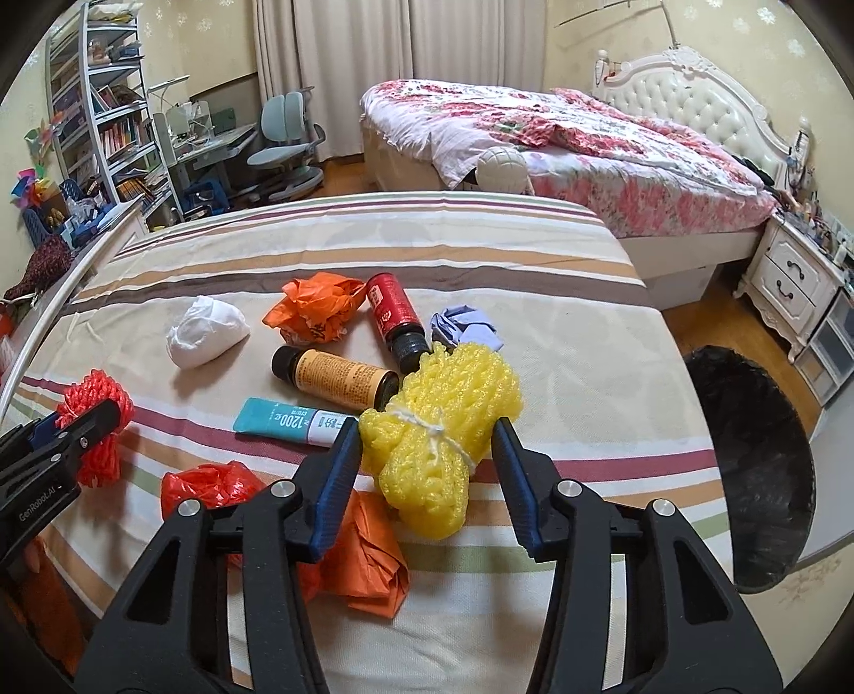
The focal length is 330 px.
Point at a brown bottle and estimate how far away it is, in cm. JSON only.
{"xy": [334, 374], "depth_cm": 15.6}
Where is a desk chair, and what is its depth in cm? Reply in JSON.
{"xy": [286, 139], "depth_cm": 191.5}
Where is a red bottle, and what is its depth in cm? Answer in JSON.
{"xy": [393, 310], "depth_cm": 18.7}
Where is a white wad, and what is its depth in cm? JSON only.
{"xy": [206, 331], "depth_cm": 17.0}
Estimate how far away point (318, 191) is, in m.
2.077
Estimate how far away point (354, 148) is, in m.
2.411
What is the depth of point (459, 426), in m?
0.109
